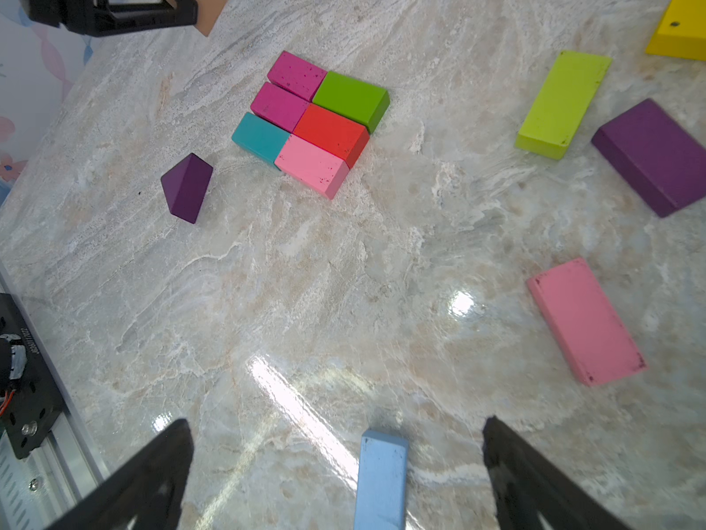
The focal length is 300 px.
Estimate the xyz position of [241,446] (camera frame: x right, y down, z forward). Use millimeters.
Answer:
(-87, 132, 229)

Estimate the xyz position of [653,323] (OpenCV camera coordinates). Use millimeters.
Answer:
(166, 30, 171)

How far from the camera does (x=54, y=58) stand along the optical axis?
0.44 meters

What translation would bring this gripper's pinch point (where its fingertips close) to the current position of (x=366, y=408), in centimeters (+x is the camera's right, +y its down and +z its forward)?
(1.2, 4.2, 11.2)

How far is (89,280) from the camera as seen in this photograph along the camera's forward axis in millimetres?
323

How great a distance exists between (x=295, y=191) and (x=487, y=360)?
0.19 metres

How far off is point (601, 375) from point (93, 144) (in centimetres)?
55.3

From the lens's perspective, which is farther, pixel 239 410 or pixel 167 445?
pixel 239 410

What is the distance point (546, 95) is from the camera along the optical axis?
0.649ft

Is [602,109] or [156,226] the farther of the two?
[156,226]

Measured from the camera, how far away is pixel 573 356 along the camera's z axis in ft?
0.55

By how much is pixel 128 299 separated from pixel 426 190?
1.010ft

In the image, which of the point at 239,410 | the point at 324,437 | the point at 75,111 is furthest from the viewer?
the point at 75,111

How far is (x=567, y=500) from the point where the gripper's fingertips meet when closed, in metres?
0.06

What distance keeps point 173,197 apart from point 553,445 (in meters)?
0.33

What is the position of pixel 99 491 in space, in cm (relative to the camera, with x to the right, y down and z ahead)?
(-5.7, 4.8, 6.4)

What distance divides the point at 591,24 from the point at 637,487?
0.27m

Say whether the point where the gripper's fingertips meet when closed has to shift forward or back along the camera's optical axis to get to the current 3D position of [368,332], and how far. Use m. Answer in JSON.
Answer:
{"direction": "forward", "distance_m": 0.122}

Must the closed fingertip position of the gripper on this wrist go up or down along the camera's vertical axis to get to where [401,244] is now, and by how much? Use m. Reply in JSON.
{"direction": "up", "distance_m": 0.065}

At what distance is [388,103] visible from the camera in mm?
247

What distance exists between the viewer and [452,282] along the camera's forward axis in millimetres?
206

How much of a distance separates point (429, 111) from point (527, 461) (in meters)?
0.23

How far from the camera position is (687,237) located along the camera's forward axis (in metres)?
0.17

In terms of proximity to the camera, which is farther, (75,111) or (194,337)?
(75,111)

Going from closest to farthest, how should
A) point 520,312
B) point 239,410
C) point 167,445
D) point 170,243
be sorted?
point 167,445
point 520,312
point 239,410
point 170,243

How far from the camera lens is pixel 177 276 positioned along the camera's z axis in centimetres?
28.4

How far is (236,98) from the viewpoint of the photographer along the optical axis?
1.009 feet
